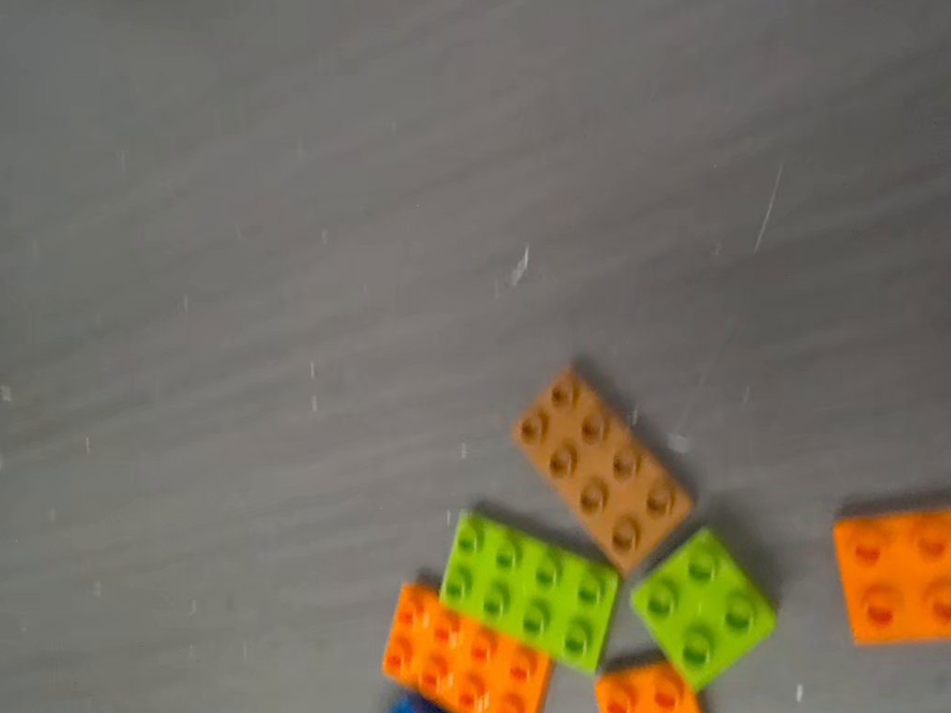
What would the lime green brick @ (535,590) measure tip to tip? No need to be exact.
6 cm
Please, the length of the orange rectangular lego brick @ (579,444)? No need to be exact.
7 cm
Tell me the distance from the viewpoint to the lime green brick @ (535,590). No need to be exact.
22 cm
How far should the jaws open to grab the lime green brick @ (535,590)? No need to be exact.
3 cm
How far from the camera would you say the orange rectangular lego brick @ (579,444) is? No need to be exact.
22 cm
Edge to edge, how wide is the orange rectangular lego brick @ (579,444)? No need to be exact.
3 cm
